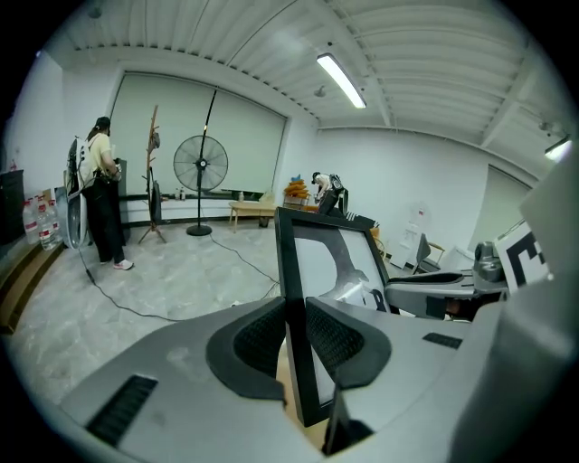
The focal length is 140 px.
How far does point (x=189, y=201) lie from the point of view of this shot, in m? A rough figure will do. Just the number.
2.1

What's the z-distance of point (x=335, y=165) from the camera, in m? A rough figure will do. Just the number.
3.0

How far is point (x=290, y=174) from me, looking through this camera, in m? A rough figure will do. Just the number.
3.2

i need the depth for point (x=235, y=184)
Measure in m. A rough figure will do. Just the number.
2.6

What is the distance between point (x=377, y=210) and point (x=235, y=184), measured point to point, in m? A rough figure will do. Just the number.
3.0

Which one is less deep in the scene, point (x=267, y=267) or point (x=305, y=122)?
point (x=267, y=267)

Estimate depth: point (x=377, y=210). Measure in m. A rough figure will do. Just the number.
2.5

